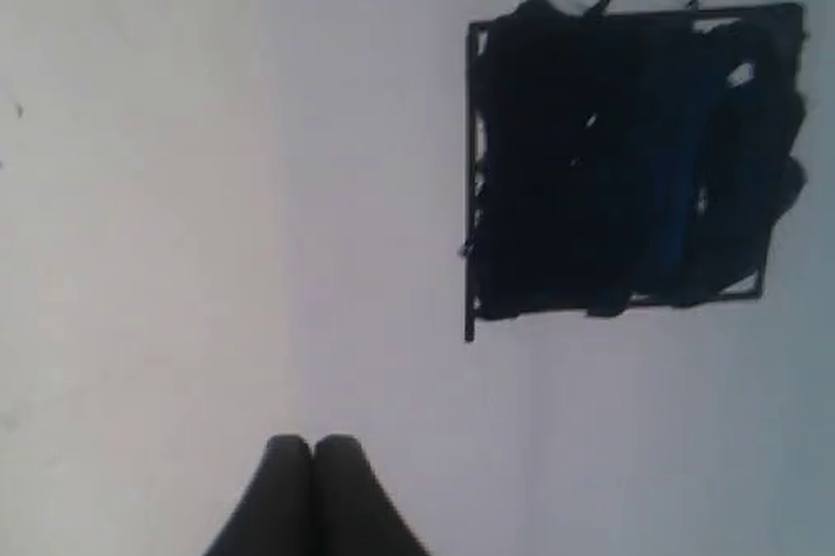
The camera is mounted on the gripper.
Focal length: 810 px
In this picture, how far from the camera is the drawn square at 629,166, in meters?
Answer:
0.214 m.
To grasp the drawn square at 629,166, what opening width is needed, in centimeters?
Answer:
8.8 cm.
